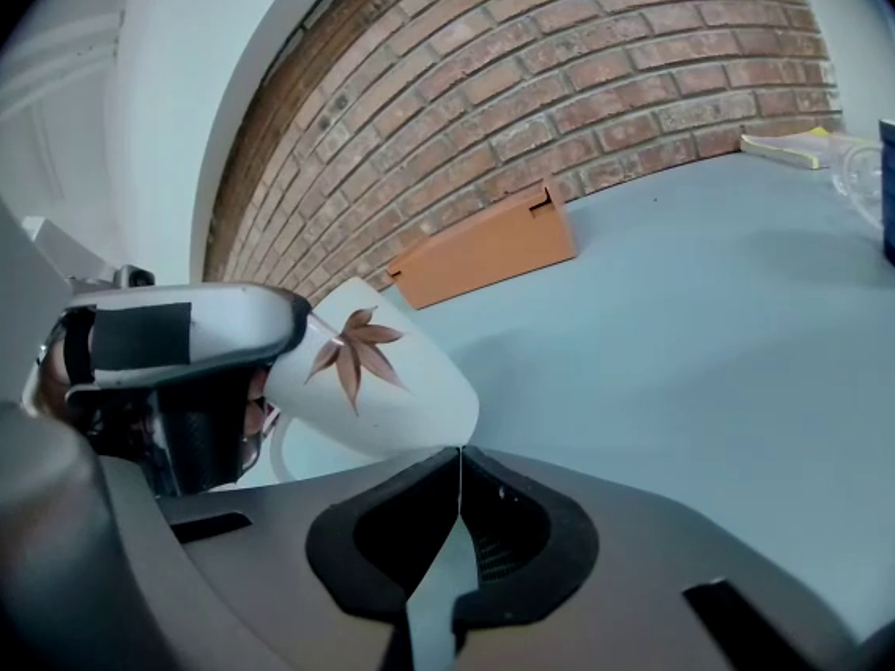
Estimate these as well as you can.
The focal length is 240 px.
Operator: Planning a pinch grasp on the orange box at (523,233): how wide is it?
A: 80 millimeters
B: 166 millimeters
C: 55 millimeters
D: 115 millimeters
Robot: A
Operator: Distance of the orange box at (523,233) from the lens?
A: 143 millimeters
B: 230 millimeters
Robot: B
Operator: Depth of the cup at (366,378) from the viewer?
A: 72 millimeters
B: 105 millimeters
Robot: B
